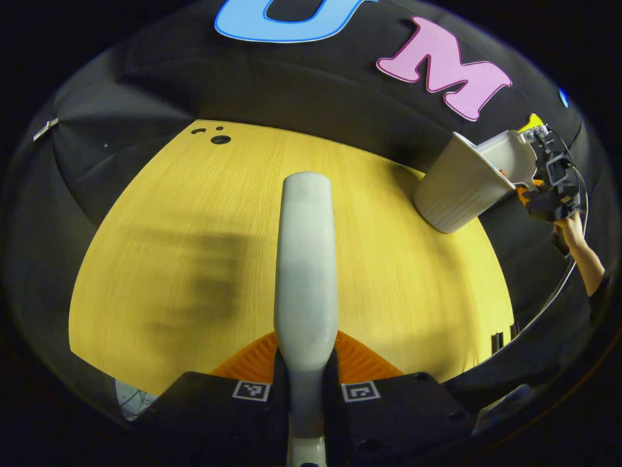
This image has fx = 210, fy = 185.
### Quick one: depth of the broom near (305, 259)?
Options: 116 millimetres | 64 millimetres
116 millimetres

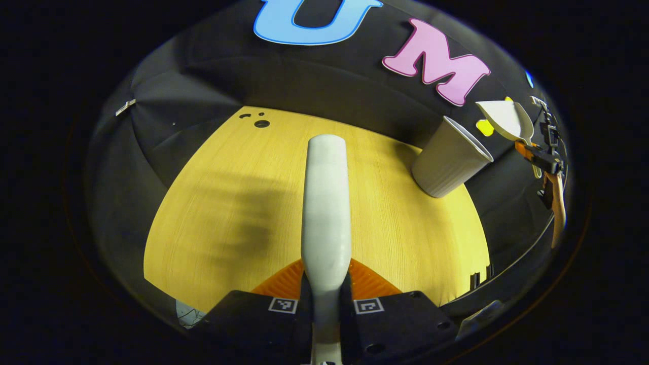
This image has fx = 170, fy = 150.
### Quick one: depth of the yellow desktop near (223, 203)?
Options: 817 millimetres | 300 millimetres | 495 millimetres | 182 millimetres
300 millimetres

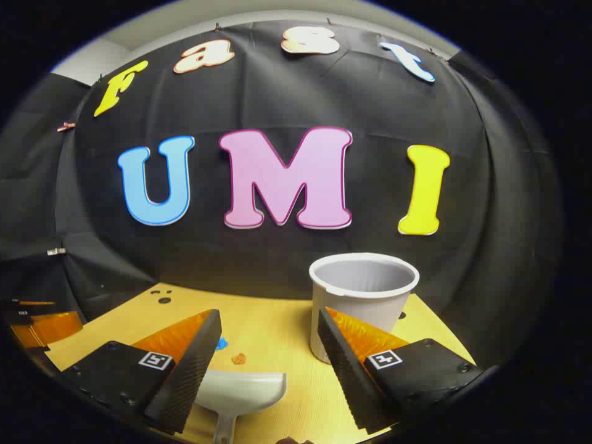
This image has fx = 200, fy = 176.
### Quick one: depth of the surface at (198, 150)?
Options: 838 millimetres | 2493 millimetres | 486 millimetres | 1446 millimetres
486 millimetres

